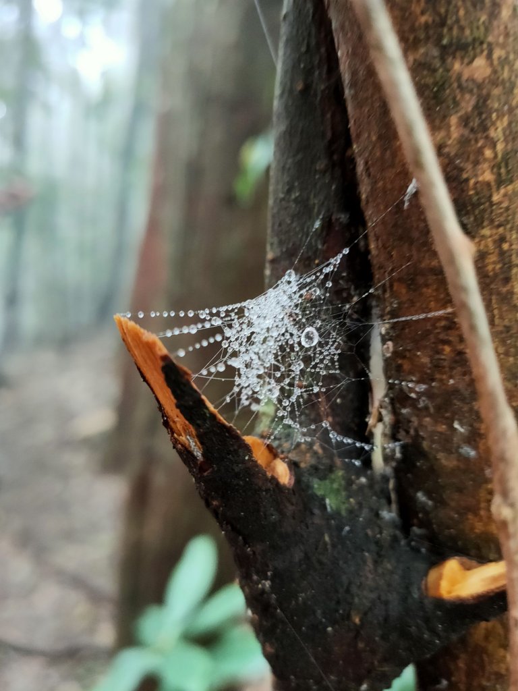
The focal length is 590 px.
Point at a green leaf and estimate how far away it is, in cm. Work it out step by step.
Location: (189, 584)
Opposite edges: (162, 645), (209, 536)
Size in the image = sqrt((209 - 162)^2 + (645 - 536)^2) = 119 px
Physical size: about 8.0 cm
Depth = focal length * physical size / size in the image = 590 * 8.0 / 119 = 39.7 cm
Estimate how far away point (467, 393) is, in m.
0.17
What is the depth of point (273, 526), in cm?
17.5
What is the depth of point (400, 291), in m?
0.17
